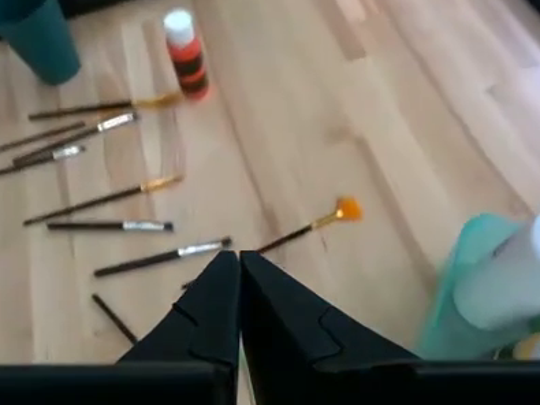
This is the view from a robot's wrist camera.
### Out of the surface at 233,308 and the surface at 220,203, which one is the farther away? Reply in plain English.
The surface at 220,203, by depth.

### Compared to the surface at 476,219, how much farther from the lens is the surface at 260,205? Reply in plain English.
Depth difference is 8.1 centimeters.

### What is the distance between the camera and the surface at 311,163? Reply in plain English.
It's about 44.6 centimeters away.

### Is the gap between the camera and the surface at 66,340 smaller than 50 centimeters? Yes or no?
Yes

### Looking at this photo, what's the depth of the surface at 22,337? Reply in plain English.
I'd say 37.3 centimeters.

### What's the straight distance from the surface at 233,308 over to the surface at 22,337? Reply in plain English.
They're about 38.5 centimeters apart.

